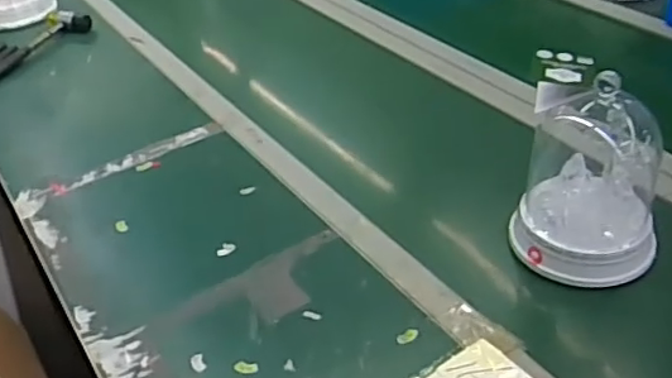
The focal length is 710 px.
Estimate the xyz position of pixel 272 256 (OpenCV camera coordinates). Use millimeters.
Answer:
(-72, 76, 806)

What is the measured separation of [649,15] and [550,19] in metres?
0.226

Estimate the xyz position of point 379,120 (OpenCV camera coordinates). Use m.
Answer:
(0.130, -0.203, 2.110)

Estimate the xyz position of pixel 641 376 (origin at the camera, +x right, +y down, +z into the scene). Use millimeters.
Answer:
(499, 306, 1138)

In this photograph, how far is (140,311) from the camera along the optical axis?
0.752m

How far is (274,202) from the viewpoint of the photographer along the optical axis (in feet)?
2.914

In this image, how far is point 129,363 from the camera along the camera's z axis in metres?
0.696

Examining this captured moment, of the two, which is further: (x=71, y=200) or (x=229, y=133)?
(x=229, y=133)

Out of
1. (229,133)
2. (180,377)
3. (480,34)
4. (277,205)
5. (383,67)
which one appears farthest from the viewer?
(383,67)

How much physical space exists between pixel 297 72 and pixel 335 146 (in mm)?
293

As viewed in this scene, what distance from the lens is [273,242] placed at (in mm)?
824

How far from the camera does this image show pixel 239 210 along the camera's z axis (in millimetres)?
875

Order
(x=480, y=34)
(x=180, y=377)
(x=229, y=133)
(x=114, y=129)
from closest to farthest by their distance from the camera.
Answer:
(x=180, y=377) < (x=229, y=133) < (x=114, y=129) < (x=480, y=34)

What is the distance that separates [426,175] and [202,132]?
1.074 meters

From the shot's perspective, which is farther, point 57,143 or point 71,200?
point 57,143

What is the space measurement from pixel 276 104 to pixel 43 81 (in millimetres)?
1175

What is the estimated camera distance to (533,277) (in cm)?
79.7

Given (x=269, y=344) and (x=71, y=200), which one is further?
(x=71, y=200)

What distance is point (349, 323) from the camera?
0.707m

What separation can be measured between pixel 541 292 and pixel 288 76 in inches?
66.29

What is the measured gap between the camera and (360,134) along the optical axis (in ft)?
7.339

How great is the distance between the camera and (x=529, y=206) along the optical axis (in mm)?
771

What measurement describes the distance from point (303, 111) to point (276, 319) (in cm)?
169.5
